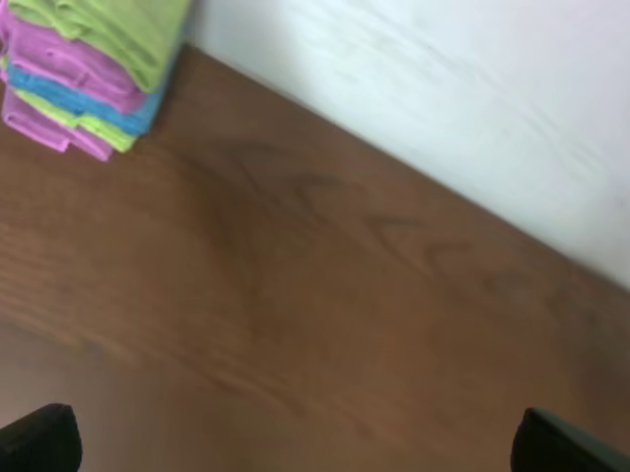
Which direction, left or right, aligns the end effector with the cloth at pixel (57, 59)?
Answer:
Left.
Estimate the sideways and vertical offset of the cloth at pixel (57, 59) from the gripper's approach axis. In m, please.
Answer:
Move the gripper 0.184 m left and 0.054 m up.
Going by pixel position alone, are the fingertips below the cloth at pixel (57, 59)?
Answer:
Yes.
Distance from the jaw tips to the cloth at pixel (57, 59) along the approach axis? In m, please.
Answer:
Roughly 0.331 m ahead of the tips.
